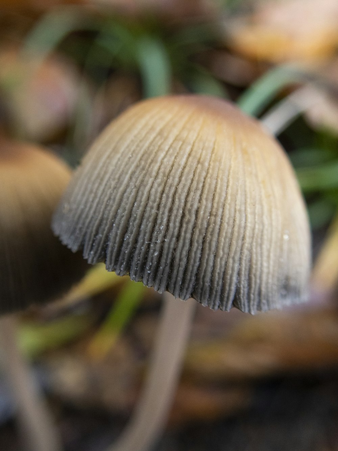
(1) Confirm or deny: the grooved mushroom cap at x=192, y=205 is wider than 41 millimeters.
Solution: No
